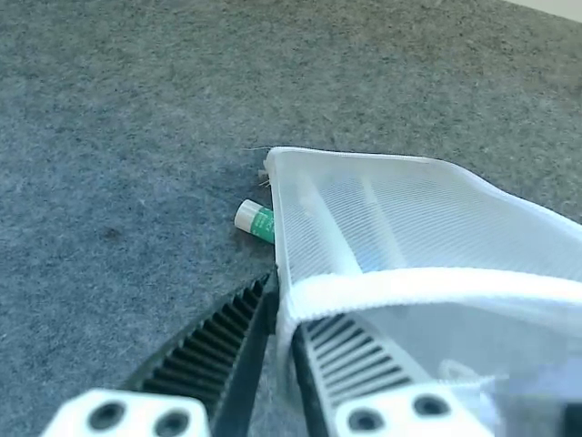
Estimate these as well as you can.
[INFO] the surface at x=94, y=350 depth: 240 mm
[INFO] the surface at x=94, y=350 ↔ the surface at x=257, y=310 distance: 170 mm
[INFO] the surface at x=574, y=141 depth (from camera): 338 mm
